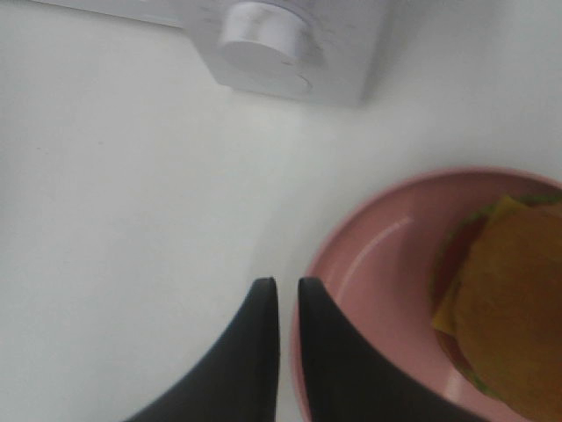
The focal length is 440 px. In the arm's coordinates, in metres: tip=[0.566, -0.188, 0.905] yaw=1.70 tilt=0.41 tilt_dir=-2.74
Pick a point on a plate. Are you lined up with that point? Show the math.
Plate: pixel (369, 264)
Where the gripper would land: (304, 251)
Error right in the image ~ 0.040 m
Error up in the image ~ -0.007 m
Image right, in the arm's axes = (cos(yaw), sin(yaw)) = (cos(1.70), sin(1.70)) = (-0.129, 0.992)
Image up, in the arm's axes = (-sin(yaw), cos(yaw)) = (-0.992, -0.129)
Move = error right * image right + error up * image up = 0.040 * (-0.129, 0.992) + (-0.007) * (-0.992, -0.129) = (0.002, 0.041) m
Goal = tip + move = (0.566, -0.188) + (0.002, 0.041) = (0.568, -0.147) m
Length of the move = sqrt(0.002**2 + 0.041**2) = 0.041 m
Lined up (within 0.02 m)? 0.041 >= 0.02, so no
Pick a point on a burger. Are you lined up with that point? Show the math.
Burger: pixel (510, 308)
Where the gripper would land: (304, 251)
Error right in the image ~ 0.092 m
Error up in the image ~ -0.015 m
Image right, in the arm's axes = (cos(yaw), sin(yaw)) = (cos(1.70), sin(1.70)) = (-0.129, 0.992)
Image up, in the arm's axes = (-sin(yaw), cos(yaw)) = (-0.992, -0.129)
Move = error right * image right + error up * image up = 0.092 * (-0.129, 0.992) + (-0.015) * (-0.992, -0.129) = (0.003, 0.093) m
Goal = tip + move = (0.566, -0.188) + (0.003, 0.093) = (0.569, -0.095) m
Length of the move = sqrt(0.003**2 + 0.093**2) = 0.093 m
Lined up (within 0.02 m)? 0.093 >= 0.02, so no
